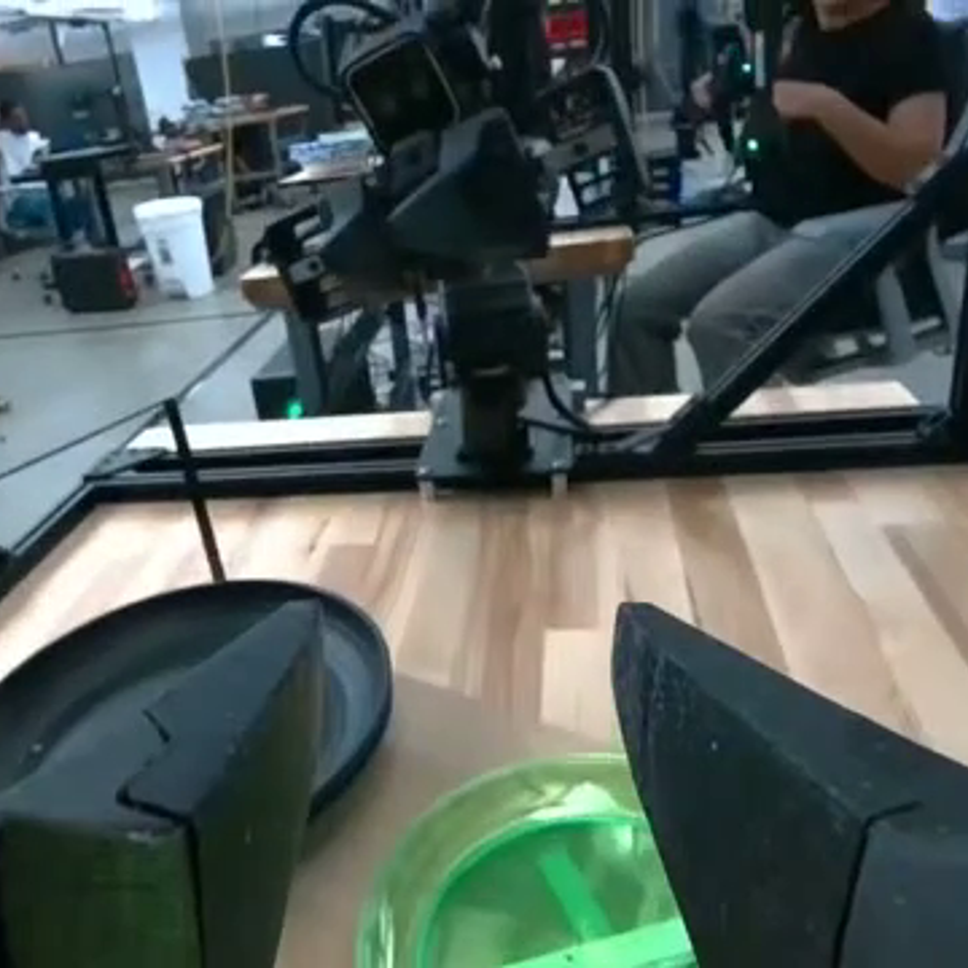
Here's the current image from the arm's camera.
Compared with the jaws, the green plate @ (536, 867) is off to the right.
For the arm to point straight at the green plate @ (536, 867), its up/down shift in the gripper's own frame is 7.5 in down.
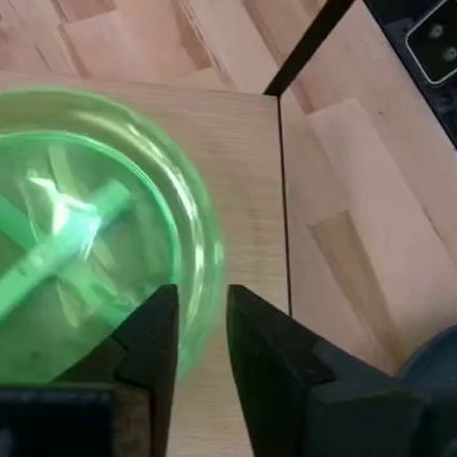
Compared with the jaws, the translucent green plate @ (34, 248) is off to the left.
